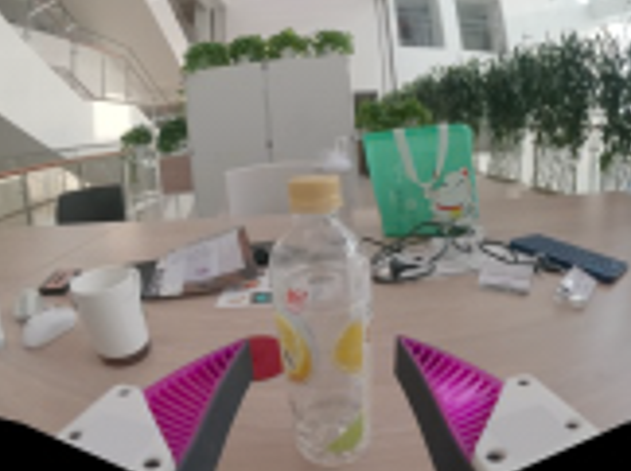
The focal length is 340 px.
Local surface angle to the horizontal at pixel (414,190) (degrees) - 89°
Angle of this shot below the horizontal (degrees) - 17°
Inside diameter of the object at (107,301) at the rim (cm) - 8.0 centimeters
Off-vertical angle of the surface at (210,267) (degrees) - 77°
